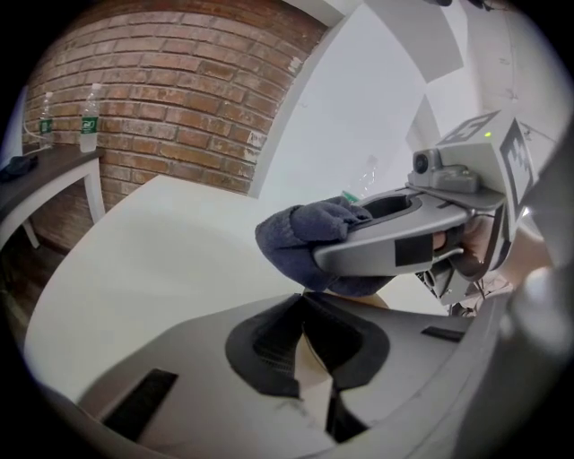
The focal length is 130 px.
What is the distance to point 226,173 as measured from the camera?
16.57 inches

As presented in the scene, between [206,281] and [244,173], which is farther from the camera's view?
[244,173]

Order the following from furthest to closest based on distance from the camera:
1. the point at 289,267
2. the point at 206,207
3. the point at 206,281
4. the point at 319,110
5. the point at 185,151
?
1. the point at 185,151
2. the point at 319,110
3. the point at 206,207
4. the point at 206,281
5. the point at 289,267

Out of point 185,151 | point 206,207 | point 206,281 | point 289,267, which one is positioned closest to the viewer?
point 289,267

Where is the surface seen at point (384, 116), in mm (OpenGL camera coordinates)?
(283, 343, -301)

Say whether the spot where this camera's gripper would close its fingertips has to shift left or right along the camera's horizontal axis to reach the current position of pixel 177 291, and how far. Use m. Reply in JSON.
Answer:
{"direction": "left", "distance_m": 0.112}

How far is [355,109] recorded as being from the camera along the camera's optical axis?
0.893 ft

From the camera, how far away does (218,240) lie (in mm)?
167

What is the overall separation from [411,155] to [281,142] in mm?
778

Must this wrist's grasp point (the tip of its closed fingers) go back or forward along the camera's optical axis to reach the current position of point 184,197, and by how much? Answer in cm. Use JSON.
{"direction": "forward", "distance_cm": 9.0}

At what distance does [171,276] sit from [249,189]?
40.1cm

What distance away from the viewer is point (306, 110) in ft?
0.821

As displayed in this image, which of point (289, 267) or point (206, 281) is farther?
point (206, 281)

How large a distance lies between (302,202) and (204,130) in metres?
0.379

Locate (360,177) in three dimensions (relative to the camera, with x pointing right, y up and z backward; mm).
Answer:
(160, 117, -293)

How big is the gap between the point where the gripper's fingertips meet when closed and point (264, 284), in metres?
0.058

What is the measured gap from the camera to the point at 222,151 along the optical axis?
377 mm

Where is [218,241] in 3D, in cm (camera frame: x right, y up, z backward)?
(-10.0, -2.0, -16.5)

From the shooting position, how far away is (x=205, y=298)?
0.337 feet

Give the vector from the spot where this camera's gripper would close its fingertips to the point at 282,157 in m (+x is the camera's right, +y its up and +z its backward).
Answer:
(-0.035, 0.219, -0.189)

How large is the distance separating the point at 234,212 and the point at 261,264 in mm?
125

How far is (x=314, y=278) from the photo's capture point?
7.8cm

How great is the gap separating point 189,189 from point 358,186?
37.1cm

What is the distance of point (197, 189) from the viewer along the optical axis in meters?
0.242

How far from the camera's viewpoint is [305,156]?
314 millimetres

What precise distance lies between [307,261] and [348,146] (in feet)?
1.254

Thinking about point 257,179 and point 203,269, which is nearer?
point 203,269
